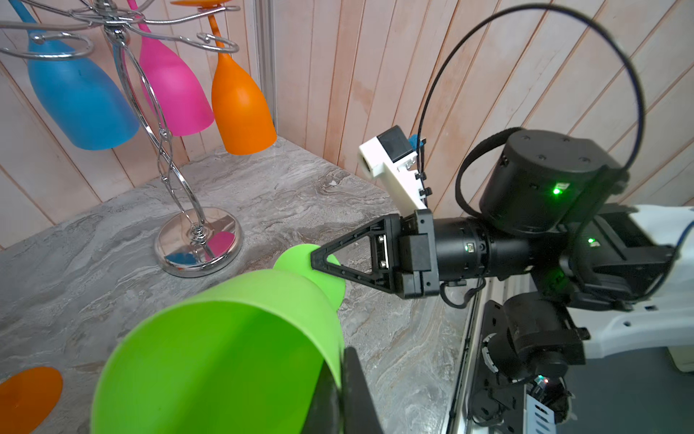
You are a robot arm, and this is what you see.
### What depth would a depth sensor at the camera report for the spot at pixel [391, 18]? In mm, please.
The camera is separated from the spot at pixel [391, 18] by 511 millimetres.

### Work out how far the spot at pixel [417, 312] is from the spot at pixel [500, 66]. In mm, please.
The vector from the spot at pixel [417, 312] to the spot at pixel [500, 66] has a length of 461 millimetres.

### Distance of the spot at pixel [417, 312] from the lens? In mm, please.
From the viewpoint of this photo, the spot at pixel [417, 312] is 439 millimetres away.

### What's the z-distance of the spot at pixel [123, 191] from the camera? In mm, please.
From the lens, the spot at pixel [123, 191] is about 541 millimetres away.

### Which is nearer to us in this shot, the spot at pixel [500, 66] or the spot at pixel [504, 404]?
For the spot at pixel [500, 66] versus the spot at pixel [504, 404], closer to the camera is the spot at pixel [504, 404].

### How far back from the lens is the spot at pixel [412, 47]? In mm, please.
By my estimate, the spot at pixel [412, 47] is 519 millimetres from the camera.

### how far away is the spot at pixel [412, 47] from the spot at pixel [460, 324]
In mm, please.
The segment joining the spot at pixel [460, 324] and the spot at pixel [412, 47] has a length of 532 millimetres.

